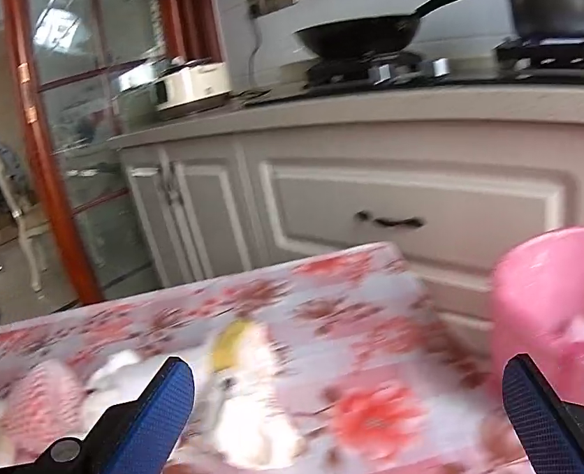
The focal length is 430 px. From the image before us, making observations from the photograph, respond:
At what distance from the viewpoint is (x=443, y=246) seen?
2.129 feet

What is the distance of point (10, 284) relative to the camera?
2.876m

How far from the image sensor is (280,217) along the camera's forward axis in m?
0.927

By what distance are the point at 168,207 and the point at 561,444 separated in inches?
52.61

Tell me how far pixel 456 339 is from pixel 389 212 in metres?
0.362

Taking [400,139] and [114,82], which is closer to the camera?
[400,139]

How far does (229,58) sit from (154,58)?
0.336m

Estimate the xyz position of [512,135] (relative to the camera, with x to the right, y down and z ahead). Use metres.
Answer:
(0.280, -0.134, 0.492)

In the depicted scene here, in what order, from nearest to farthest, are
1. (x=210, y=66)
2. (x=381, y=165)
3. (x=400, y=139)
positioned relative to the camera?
1. (x=400, y=139)
2. (x=381, y=165)
3. (x=210, y=66)

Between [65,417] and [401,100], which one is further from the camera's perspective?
[401,100]

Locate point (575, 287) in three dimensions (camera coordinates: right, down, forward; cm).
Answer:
(29.3, 5.2, 37.5)

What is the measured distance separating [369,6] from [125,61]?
1036 millimetres

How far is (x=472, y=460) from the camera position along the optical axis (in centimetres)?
24.2

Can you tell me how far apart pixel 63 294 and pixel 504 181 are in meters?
2.660

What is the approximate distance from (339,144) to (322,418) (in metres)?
0.506

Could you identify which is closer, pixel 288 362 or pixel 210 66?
pixel 288 362

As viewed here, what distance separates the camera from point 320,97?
72.5cm

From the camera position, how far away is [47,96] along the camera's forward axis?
4.596 feet

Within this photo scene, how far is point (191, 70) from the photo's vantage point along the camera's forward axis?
142.2 cm

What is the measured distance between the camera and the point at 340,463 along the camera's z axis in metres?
0.269

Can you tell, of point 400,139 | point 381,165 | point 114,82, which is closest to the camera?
point 400,139

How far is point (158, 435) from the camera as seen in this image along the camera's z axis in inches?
3.69

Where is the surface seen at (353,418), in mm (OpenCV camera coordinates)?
(44, 140, 309)
